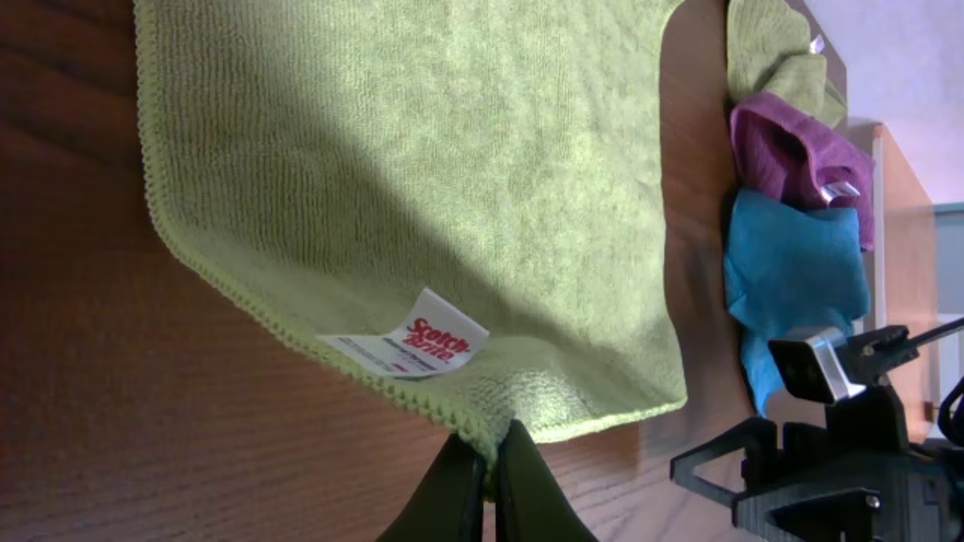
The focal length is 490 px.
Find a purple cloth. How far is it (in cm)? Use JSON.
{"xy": [799, 163], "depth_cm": 40.8}
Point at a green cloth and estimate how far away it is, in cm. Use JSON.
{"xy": [402, 143], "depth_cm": 19.1}
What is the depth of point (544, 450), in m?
0.26
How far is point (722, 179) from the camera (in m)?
0.44
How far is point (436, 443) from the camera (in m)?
0.21
